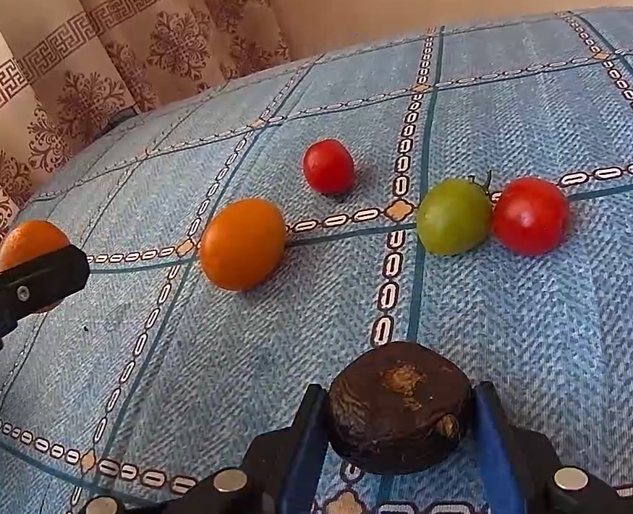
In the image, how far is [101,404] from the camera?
190mm

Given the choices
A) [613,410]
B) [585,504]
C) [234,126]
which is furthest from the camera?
[234,126]

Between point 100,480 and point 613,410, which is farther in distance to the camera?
point 100,480

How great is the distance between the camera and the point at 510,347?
13.0 cm

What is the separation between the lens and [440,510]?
0.103 meters

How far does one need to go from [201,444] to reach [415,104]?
8.67 inches

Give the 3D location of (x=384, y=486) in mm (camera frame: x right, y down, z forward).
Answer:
(18, 66, 116)

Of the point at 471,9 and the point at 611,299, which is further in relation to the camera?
the point at 471,9

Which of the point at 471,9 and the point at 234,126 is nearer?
the point at 234,126

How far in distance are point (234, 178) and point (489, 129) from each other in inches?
6.12

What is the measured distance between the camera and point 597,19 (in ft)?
0.892

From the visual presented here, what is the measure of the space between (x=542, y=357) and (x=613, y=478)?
1.77 inches

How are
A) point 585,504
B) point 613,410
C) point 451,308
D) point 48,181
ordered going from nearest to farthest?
point 585,504
point 613,410
point 451,308
point 48,181

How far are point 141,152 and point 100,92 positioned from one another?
30.3 centimetres

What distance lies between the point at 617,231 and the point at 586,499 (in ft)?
0.367

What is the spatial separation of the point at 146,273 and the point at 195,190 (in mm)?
69

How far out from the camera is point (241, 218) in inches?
7.49

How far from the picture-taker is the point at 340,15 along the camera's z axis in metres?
0.946

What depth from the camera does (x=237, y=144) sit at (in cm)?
31.5

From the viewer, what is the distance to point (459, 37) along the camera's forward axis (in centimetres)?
33.5

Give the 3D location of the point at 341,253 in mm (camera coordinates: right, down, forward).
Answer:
(11, -2, 193)

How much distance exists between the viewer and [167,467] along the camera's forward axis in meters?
0.150

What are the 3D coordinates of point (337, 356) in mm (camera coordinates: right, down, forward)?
(7, 35, 156)
